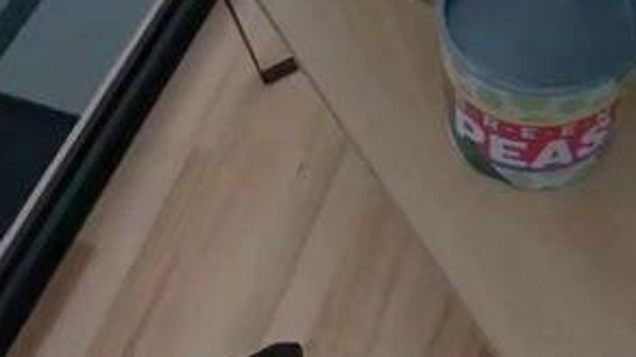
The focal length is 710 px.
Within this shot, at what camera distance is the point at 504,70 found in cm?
19.9

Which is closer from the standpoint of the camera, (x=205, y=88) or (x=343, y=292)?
(x=343, y=292)

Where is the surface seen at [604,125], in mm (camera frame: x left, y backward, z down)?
(-88, -210, -17)

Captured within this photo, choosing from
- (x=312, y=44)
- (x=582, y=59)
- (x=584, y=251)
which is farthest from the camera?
(x=312, y=44)

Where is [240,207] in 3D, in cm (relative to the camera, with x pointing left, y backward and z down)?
(4.3, -42.9, 1.8)

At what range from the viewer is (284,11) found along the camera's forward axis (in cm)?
30.2

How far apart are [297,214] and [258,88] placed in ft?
0.315

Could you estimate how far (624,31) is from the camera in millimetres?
197

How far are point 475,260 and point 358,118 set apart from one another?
0.074 metres

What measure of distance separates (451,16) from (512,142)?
0.136 ft

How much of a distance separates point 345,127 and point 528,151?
0.252 feet

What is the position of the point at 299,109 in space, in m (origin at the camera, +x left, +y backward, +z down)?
(0.009, -0.457, -0.042)

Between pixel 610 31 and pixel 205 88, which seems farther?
pixel 205 88

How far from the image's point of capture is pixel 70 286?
0.423 metres

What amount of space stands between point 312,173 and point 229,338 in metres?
0.108

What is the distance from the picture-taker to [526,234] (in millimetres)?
225

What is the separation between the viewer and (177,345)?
1.284 feet

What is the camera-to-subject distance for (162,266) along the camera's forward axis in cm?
41.9

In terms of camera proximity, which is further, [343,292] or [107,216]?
[107,216]

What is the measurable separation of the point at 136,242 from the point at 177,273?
0.033 meters

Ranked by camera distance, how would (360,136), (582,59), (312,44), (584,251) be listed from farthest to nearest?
1. (312,44)
2. (360,136)
3. (584,251)
4. (582,59)

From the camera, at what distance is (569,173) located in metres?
0.226

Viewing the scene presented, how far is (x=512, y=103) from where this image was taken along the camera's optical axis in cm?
19.5
